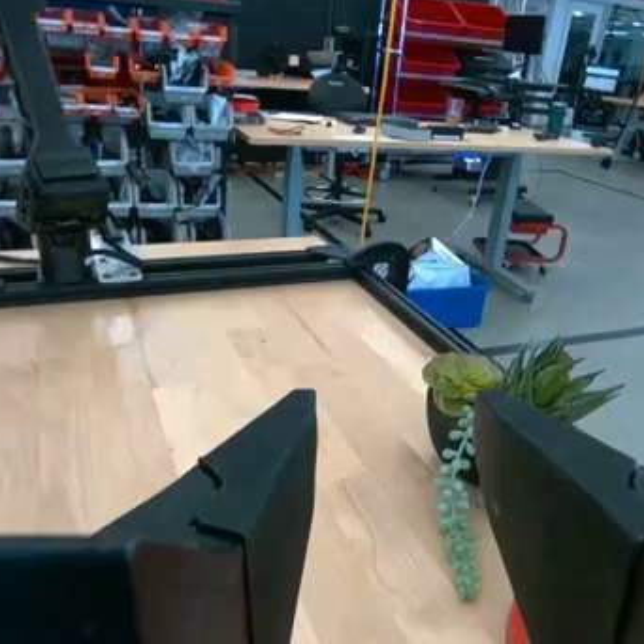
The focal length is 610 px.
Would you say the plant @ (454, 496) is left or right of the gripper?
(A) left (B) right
(B)
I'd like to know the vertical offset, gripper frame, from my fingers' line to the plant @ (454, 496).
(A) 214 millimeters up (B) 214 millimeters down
(B)
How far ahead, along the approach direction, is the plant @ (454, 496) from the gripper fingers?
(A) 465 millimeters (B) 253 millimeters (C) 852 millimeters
(B)
